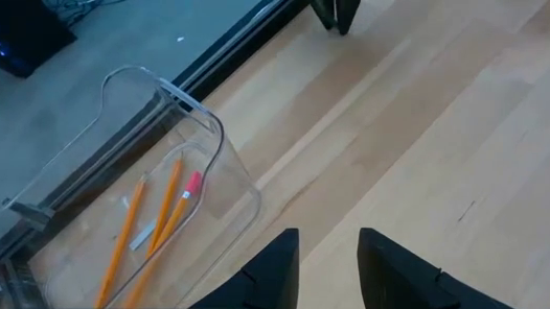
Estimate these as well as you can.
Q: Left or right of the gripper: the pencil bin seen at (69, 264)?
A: Left
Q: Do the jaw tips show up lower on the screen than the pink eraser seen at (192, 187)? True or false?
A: True
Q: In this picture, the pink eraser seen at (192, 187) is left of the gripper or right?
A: Left
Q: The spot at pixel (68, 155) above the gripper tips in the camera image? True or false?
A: True
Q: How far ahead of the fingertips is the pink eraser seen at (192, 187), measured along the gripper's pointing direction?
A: 24.8 centimetres
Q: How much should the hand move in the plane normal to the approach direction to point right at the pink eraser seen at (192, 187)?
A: 12.3 centimetres left; 6.5 centimetres down
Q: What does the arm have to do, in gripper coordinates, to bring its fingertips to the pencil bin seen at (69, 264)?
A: 25.9 centimetres left; 14.5 centimetres down; 22.0 centimetres forward
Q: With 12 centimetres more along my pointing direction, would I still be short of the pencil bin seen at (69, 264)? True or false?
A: True
